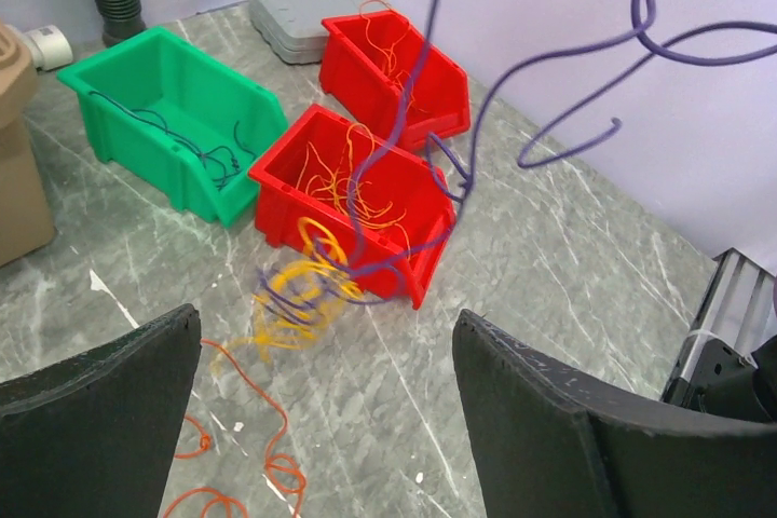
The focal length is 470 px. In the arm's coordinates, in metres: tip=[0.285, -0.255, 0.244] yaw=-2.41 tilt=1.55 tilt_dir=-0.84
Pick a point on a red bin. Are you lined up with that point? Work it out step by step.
Red bin: pixel (300, 172)
Where the gripper would land if lowered vertically: (254, 482)
Offset right in the picture ≈ 0.005 m
Offset up in the picture ≈ 0.279 m
Picture right, in the arm's axes = (cos(yaw), sin(yaw)) = (cos(-2.41), sin(-2.41)) = (-0.744, -0.668)
Picture up, in the arm's axes = (-sin(yaw), cos(yaw)) = (0.668, -0.744)
Move = offset right * picture right + offset up * picture up = 0.005 * (-0.744, -0.668) + 0.279 * (0.668, -0.744) = (0.183, -0.211) m
New position = tip + move = (0.285, -0.255) + (0.183, -0.211) = (0.468, -0.466) m
Length of the move = sqrt(0.183^2 + (-0.211)^2) = 0.279 m
Lined up (within 0.02 m)? 0.279 >= 0.02, so no
